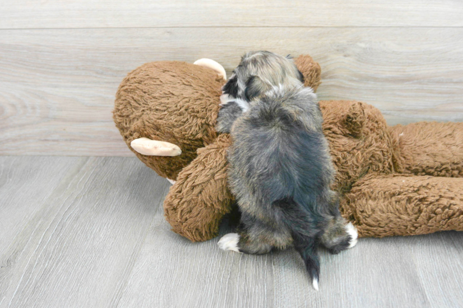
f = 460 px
(1) Set the gripper width for the gray and white puppy at [279, 164]: how wide is it, in mm?
Solution: 100
